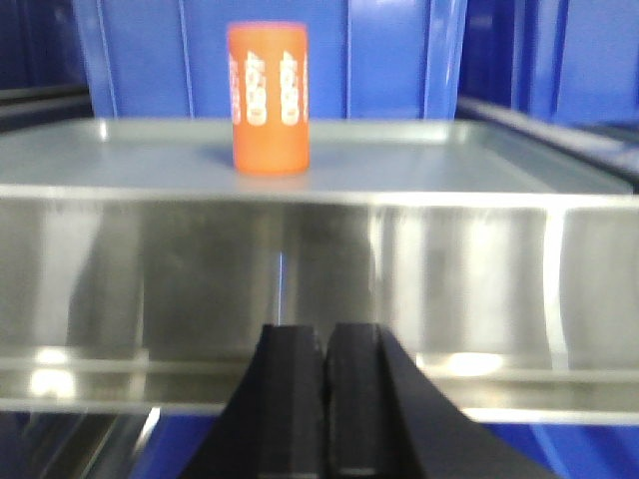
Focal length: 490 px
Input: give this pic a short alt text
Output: orange and white object on a grey surface
Input: How far does point (x=349, y=319) lie from the point of view of this shot, in inches? A rough figure will do. Answer in a sentence.
Output: The picture puts point (x=349, y=319) at a depth of 9 inches.
Input: Which of point (x=246, y=353) and point (x=596, y=280) is at the front, depth-wise? Answer in a sentence.
Output: Measured from the camera, the closer of point (x=246, y=353) and point (x=596, y=280) is point (x=596, y=280).
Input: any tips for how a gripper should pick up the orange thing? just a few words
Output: grip its sides, lift straight up
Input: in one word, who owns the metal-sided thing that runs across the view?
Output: unknown
Input: How distant is point (x=60, y=27) from the point near (x=301, y=259), in inches? A rough figure will do. Answer in a sentence.
Output: From the point near (x=301, y=259) to point (x=60, y=27) it is 35 inches.
